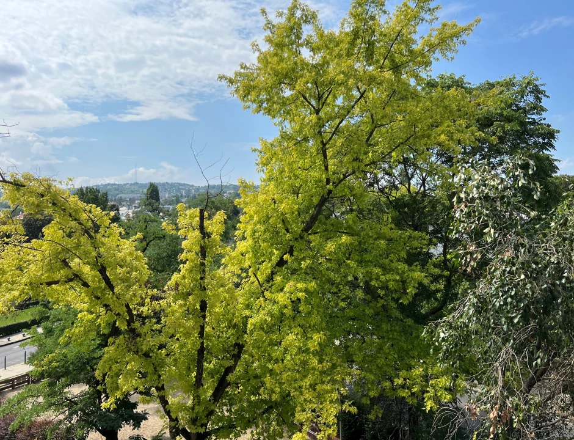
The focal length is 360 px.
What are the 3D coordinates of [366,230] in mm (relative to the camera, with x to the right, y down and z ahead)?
(2235, 300, 9977)

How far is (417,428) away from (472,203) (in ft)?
28.9

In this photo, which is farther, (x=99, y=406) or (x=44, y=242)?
(x=99, y=406)

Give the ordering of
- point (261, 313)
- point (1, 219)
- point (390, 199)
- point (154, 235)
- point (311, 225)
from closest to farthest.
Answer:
point (1, 219), point (261, 313), point (311, 225), point (390, 199), point (154, 235)

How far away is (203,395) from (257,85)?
7707 mm

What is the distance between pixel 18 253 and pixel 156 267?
11655 mm

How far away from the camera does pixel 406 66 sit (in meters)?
9.43

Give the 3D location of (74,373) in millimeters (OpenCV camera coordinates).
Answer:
(-6021, 4340, 10094)

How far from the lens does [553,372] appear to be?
511 centimetres

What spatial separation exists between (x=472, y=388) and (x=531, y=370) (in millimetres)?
1093

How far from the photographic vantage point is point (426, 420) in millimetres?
12031

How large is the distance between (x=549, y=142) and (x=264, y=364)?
49.4ft

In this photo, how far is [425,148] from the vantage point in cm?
1004

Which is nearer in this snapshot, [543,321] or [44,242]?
[543,321]

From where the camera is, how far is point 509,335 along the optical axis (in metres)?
5.02

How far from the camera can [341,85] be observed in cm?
870

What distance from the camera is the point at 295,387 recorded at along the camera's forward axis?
792cm

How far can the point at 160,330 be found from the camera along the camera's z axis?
9195 mm

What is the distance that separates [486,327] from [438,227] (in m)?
7.47

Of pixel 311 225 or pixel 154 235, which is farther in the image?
pixel 154 235

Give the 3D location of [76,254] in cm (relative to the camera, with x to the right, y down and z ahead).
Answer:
(-387, 63, 653)

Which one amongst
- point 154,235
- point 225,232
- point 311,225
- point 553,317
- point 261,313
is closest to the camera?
point 553,317

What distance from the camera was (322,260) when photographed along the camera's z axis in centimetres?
867
